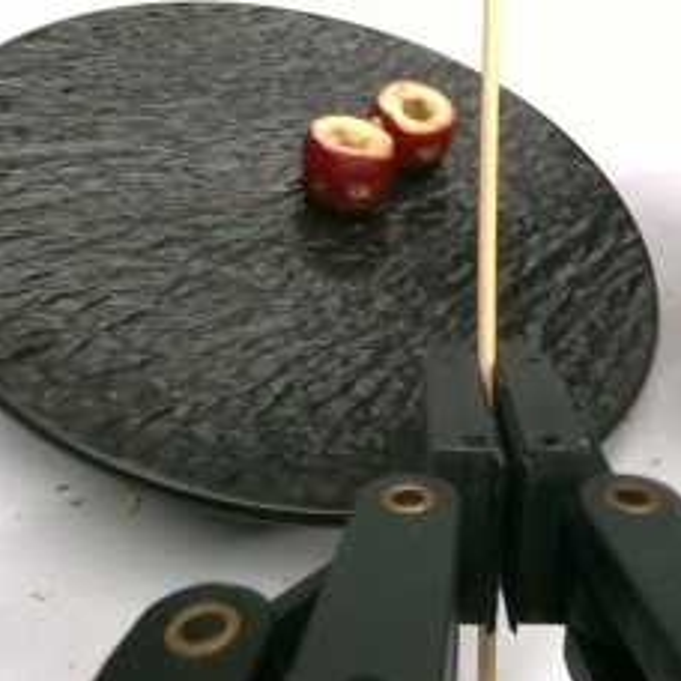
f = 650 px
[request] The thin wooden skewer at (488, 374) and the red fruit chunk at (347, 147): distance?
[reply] That's roughly 11.7 cm.
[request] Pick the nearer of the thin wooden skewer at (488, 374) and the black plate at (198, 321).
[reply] The thin wooden skewer is closer.
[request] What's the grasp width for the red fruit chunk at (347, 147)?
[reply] Probably around 2.7 cm.
